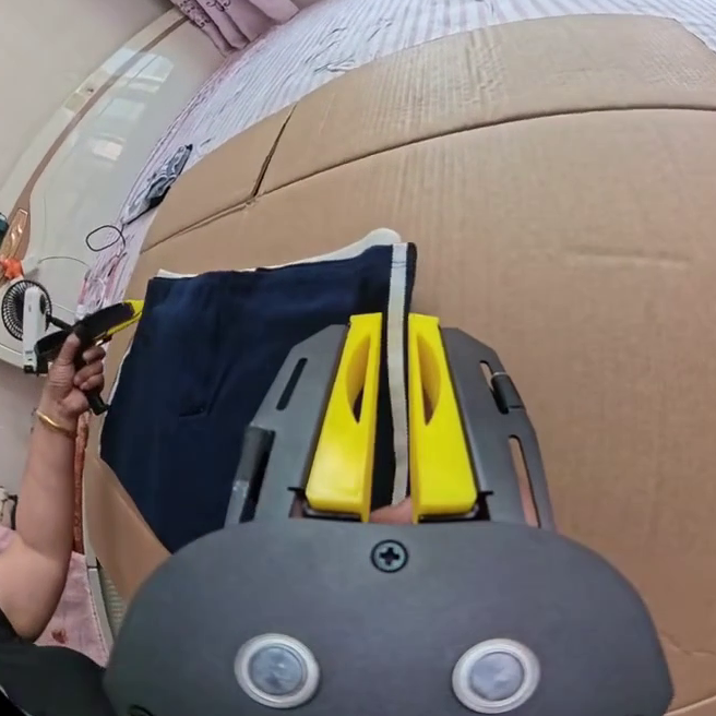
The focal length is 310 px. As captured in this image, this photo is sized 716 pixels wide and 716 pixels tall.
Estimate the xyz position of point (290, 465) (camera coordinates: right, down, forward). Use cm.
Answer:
(-1.6, 2.5, 7.0)

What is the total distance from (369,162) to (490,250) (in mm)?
176

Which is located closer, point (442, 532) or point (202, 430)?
point (442, 532)

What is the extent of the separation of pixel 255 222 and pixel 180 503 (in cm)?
33.8

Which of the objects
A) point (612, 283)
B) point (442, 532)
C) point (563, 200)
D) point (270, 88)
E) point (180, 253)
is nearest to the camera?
point (442, 532)

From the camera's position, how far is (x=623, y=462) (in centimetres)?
11.9

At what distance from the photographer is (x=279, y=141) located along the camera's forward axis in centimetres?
40.2

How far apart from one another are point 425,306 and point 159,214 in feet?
2.635

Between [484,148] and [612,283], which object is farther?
[484,148]

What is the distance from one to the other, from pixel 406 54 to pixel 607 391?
0.508 meters

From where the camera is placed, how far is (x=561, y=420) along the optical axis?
0.470 feet

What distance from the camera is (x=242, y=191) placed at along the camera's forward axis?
40.8 cm

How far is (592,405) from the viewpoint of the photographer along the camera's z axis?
5.34 inches

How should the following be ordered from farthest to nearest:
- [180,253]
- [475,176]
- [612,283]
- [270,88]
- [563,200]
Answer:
[270,88], [180,253], [475,176], [563,200], [612,283]

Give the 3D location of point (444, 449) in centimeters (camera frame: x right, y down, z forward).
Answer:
(2.1, 2.2, 7.1)

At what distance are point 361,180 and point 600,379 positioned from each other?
269 mm

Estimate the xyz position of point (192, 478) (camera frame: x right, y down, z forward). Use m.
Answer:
(-0.166, 0.122, 0.276)

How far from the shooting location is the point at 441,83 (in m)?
0.255

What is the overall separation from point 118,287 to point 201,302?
0.662 m

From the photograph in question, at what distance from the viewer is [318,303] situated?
23.7cm

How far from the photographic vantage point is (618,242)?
0.139 m

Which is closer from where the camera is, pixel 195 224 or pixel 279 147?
pixel 279 147

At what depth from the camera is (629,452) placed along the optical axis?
119mm
